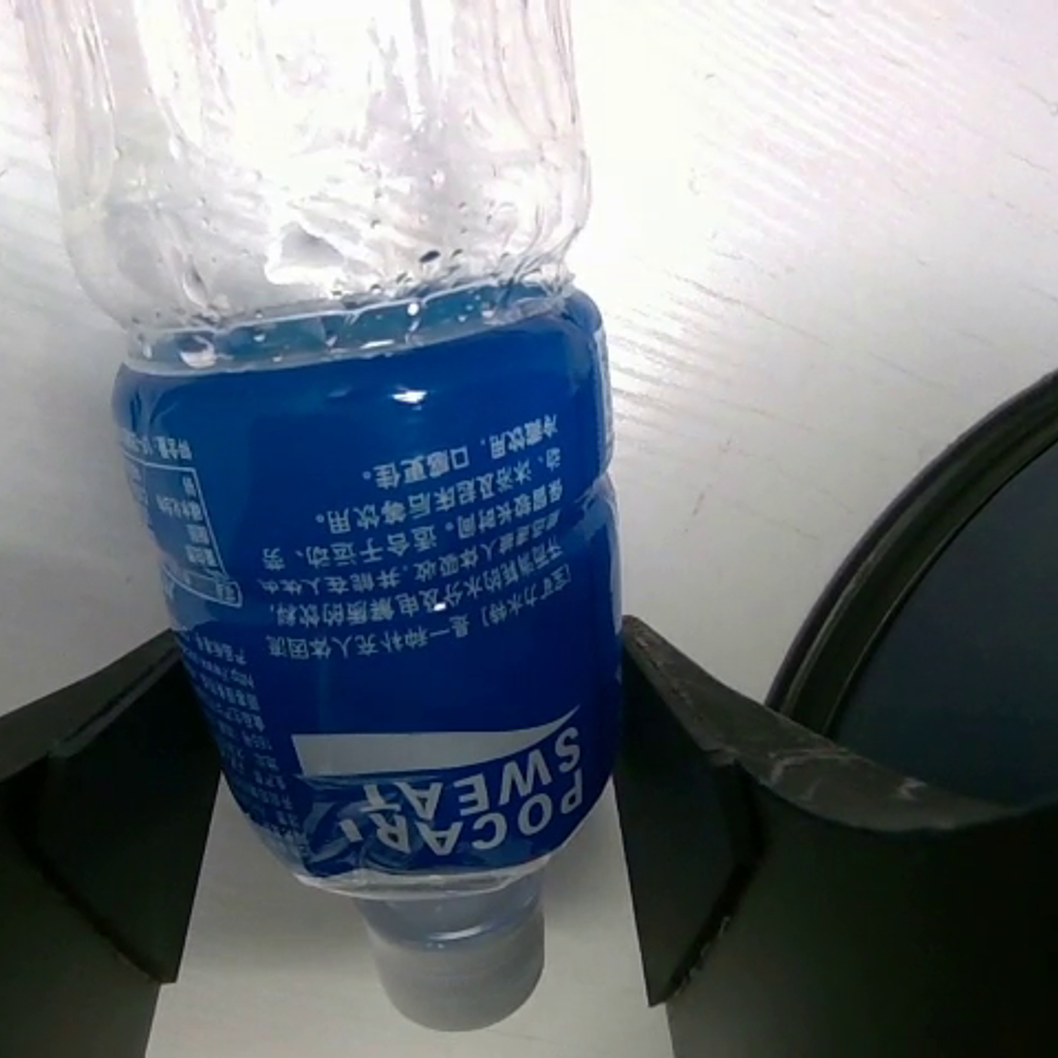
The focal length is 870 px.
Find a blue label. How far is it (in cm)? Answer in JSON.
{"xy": [384, 530], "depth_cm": 9.5}
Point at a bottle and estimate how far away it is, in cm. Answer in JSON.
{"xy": [325, 199], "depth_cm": 10.2}
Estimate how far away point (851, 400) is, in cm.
16.7
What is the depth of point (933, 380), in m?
0.169
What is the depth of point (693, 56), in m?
0.149
